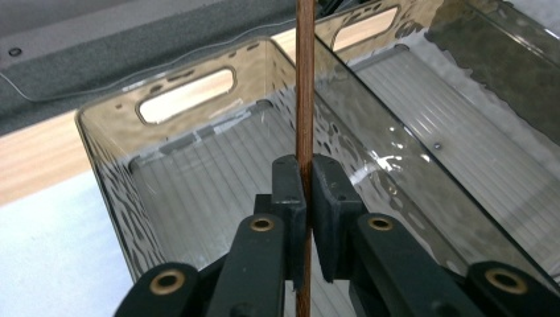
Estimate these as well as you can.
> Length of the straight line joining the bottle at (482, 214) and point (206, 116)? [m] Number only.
bottle not visible
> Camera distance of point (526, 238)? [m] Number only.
0.236
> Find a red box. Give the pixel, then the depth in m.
not visible
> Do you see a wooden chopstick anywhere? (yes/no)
yes
